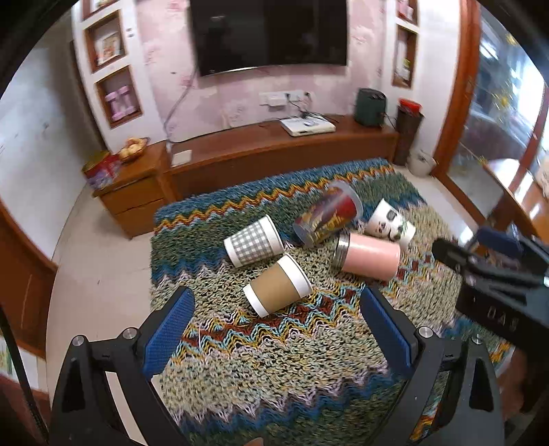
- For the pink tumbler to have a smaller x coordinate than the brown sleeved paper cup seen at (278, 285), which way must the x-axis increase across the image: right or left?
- Left
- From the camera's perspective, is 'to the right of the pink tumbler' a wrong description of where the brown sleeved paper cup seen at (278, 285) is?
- Yes
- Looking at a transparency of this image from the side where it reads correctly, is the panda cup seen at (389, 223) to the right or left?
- Right
